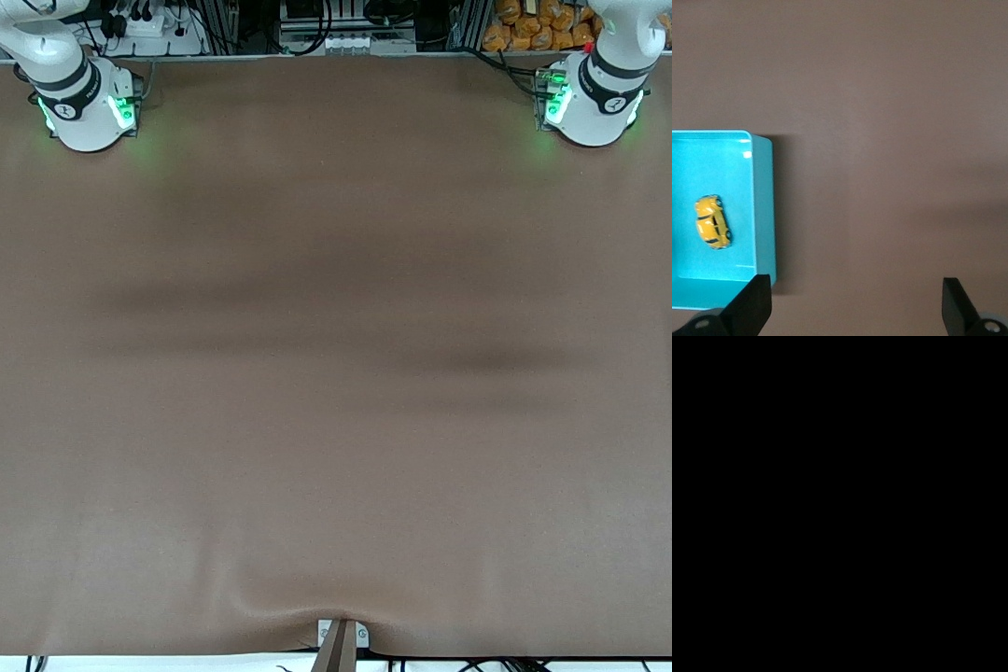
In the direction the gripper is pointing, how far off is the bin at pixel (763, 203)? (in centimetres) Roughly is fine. 37 cm.
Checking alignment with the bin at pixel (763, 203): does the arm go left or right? Left.
